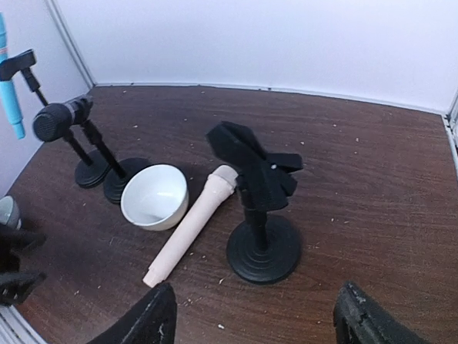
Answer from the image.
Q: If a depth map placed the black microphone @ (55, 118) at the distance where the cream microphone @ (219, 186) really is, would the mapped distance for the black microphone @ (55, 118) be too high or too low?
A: too high
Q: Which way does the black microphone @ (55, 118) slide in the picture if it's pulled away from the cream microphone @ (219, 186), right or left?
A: left
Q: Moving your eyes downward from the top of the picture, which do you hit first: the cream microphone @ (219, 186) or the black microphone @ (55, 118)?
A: the black microphone
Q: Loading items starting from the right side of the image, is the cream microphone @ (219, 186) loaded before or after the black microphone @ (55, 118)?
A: before
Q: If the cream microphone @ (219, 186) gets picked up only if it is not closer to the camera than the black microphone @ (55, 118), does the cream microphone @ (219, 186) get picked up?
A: yes
